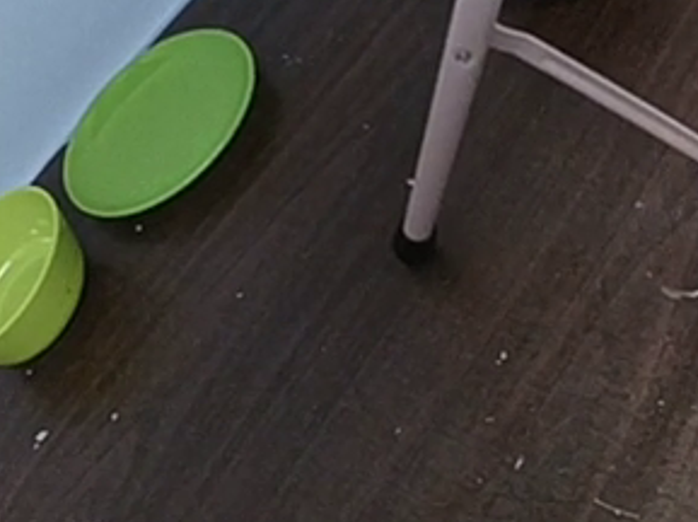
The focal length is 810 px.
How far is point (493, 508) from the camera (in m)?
0.298
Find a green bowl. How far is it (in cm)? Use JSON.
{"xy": [8, 283], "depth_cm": 45.8}
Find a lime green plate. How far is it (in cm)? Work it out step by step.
Location: (170, 114)
Endpoints: (77, 206), (241, 41)
Apparent span = sqrt((241 - 77)^2 + (206 - 41)^2) = 233 px
Real span: about 15.0 cm
Distance from the camera = focal length * real span / apparent span = 810 * 15.0 / 233 = 52.1 cm
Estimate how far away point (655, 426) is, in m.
0.296
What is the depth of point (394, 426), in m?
0.334
